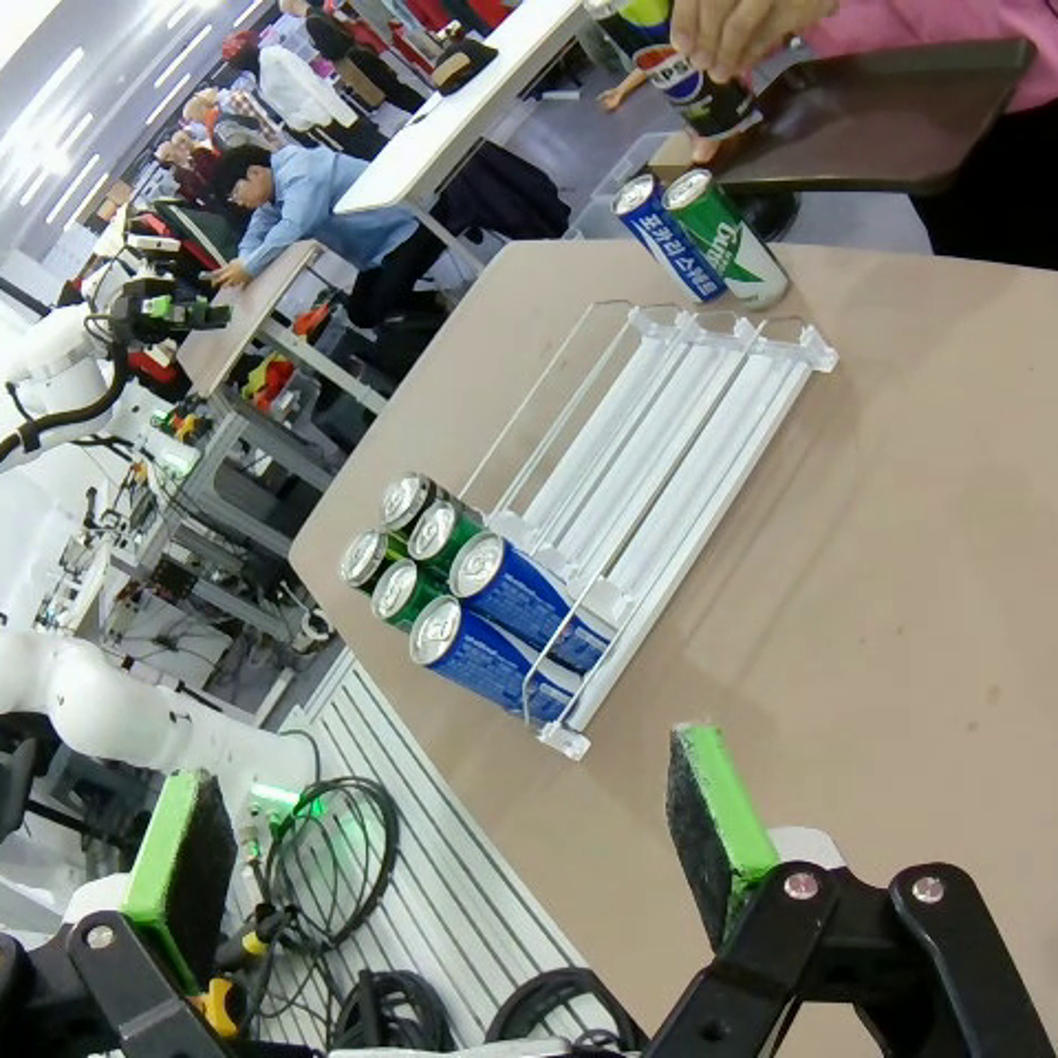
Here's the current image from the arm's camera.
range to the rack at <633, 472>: 69.6 centimetres
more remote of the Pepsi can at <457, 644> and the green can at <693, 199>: The green can
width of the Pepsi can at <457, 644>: 4.8 centimetres
